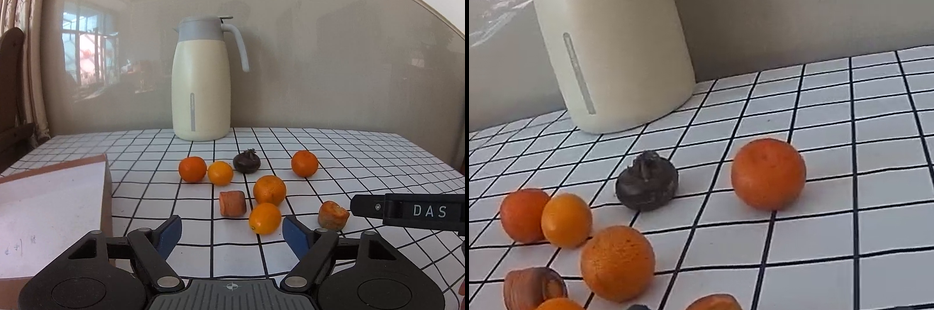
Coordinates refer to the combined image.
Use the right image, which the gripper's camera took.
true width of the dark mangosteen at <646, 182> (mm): 42
